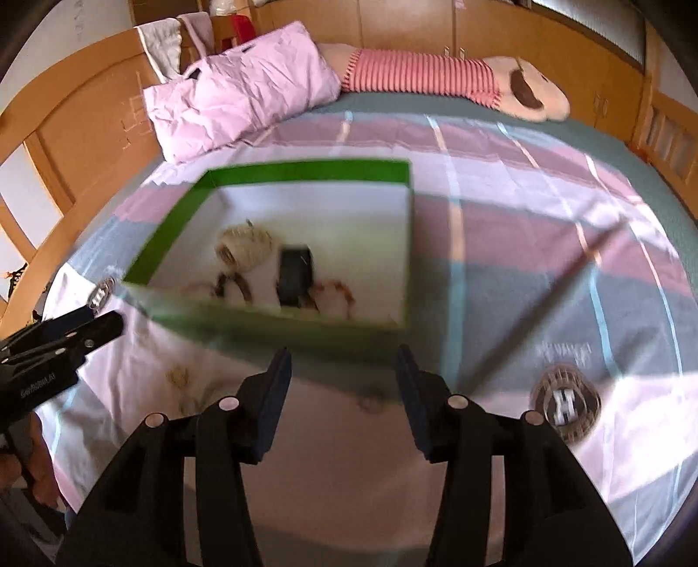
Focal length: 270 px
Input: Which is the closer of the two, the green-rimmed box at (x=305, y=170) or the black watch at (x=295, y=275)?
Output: The black watch.
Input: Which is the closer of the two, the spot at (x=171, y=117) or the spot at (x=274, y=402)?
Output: The spot at (x=274, y=402).
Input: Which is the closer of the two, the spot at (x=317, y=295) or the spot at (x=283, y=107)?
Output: The spot at (x=317, y=295).
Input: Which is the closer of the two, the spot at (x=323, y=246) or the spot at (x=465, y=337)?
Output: The spot at (x=465, y=337).
